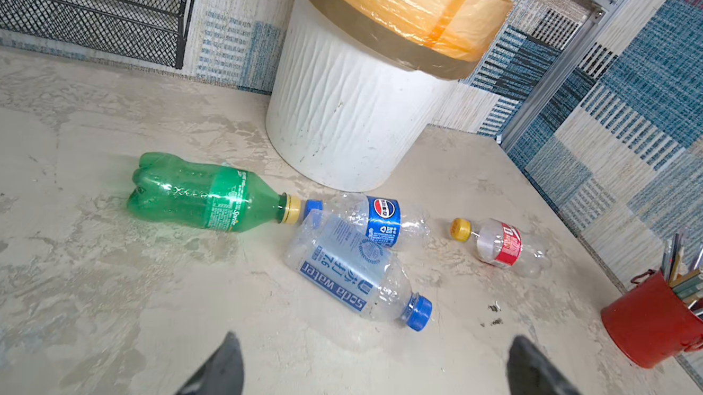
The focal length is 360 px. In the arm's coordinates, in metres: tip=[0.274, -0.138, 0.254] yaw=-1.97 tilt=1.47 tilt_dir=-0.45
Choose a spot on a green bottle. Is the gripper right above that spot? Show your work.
Green bottle: pixel (202, 195)
Spot straight below the gripper: below the image
Gap right in the image ≈ -0.091 m
Gap up in the image ≈ 0.211 m
Image right, in the arm's axes = (cos(yaw), sin(yaw)) = (cos(-1.97), sin(-1.97)) = (-0.389, -0.921)
Image up, in the arm's axes = (-sin(yaw), cos(yaw)) = (0.921, -0.389)
Move = gap right × image right + gap up × image up = -0.091 × (-0.389, -0.921) + 0.211 × (0.921, -0.389) = (0.230, 0.002) m
New position = tip + move = (0.274, -0.138) + (0.230, 0.002) = (0.504, -0.136) m
Distance to move = √(0.230² + 0.002²) = 0.230 m
Lined up (within 0.02 m)? 0.230 ≥ 0.02, so no
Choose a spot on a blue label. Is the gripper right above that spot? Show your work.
Blue label: pixel (385, 213)
Spot straight below the gripper: below the image
Gap right in the image ≈ 0.102 m
Gap up in the image ≈ 0.268 m
Image right, in the arm's axes = (cos(yaw), sin(yaw)) = (cos(-1.97), sin(-1.97)) = (-0.389, -0.921)
Image up, in the arm's axes = (-sin(yaw), cos(yaw)) = (0.921, -0.389)
Move = gap right × image right + gap up × image up = 0.102 × (-0.389, -0.921) + 0.268 × (0.921, -0.389) = (0.207, -0.198) m
New position = tip + move = (0.274, -0.138) + (0.207, -0.198) = (0.481, -0.336) m
Distance to move = √(0.207² + (-0.198)²) = 0.286 m
Lined up (within 0.02 m)? 0.286 ≥ 0.02, so no
